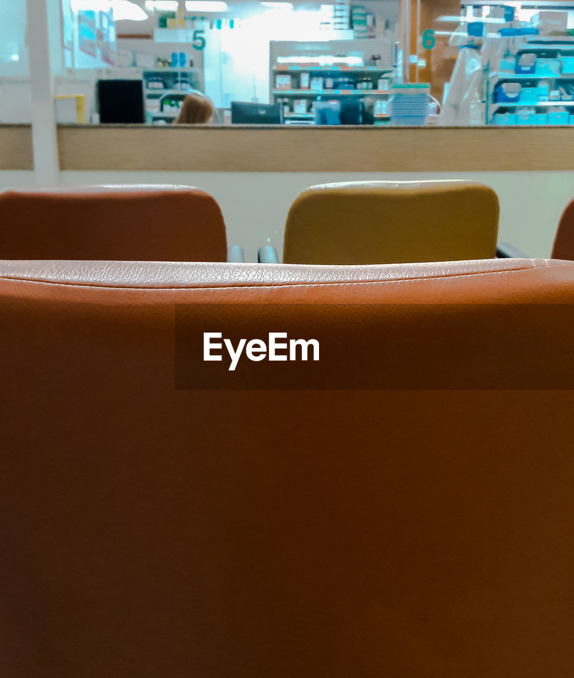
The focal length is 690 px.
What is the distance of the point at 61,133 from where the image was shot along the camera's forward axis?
3.34 meters

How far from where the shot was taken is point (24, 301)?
38 cm

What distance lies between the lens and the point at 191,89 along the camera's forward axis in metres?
7.73

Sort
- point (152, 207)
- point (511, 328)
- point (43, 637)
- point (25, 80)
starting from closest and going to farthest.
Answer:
point (511, 328), point (43, 637), point (152, 207), point (25, 80)

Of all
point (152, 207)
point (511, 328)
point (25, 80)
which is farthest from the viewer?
point (25, 80)

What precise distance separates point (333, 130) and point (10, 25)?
4574 mm

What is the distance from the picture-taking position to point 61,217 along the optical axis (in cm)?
165

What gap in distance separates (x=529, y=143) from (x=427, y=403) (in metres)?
3.36

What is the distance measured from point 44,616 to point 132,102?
3.37 m

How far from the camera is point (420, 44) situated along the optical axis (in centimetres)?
894

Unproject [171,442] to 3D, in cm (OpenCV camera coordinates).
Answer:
(-7, 6, 40)

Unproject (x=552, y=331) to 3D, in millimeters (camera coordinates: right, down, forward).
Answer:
(147, -4, 387)

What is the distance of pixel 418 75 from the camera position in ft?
27.6

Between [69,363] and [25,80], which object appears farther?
[25,80]

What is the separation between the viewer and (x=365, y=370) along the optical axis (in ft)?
1.27

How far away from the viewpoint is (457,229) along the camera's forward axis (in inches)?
69.8

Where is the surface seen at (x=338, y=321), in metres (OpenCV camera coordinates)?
(0.03, -0.01, 0.38)

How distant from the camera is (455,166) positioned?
343cm

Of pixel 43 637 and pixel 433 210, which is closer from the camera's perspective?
pixel 43 637

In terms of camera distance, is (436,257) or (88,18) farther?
(88,18)

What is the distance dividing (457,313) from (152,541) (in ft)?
0.76

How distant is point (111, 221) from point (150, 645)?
4.33 ft

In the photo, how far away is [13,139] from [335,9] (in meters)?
7.86
